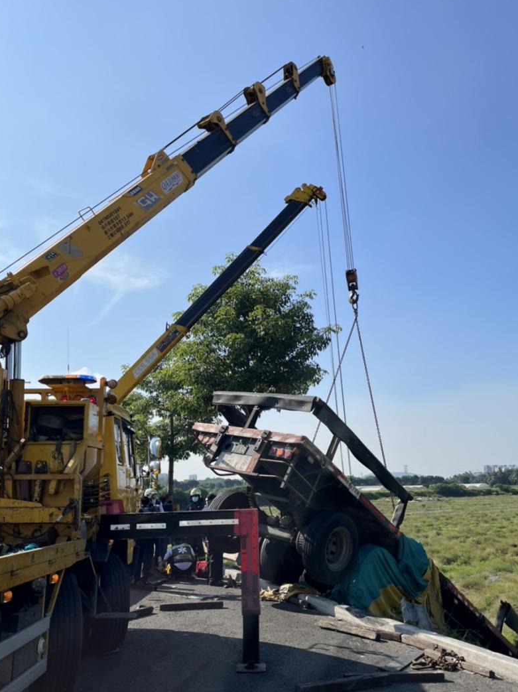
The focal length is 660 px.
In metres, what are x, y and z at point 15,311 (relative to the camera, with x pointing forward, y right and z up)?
(8.21, -3.04, 0.43)

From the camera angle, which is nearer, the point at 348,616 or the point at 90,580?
the point at 90,580

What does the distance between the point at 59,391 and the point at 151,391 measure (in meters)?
12.4

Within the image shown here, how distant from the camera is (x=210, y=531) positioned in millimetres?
6824

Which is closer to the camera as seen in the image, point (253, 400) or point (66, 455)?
point (66, 455)

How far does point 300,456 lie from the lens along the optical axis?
31.9 feet

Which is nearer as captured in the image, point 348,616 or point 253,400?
point 348,616

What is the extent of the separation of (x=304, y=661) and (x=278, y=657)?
0.30 metres

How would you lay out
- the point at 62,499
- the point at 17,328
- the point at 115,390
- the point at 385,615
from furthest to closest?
the point at 115,390 → the point at 385,615 → the point at 17,328 → the point at 62,499

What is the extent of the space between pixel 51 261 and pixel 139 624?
5.08 meters

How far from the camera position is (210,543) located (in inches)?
453

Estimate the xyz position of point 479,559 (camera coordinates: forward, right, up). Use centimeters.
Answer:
(2362, 803, -779)

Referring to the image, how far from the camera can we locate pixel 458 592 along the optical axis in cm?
1094

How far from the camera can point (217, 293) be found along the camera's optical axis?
15306 mm

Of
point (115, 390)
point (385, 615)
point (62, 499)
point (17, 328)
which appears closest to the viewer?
point (62, 499)

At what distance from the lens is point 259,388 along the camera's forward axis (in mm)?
16656

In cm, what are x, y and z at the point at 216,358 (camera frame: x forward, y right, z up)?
(1698, -110, -33)

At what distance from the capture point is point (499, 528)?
35854 millimetres

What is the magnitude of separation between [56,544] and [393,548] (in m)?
7.15

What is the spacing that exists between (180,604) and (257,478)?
2.26 m

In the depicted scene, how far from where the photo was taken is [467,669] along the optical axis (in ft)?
22.6

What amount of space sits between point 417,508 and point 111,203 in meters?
58.1

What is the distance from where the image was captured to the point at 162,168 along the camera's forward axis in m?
10.7
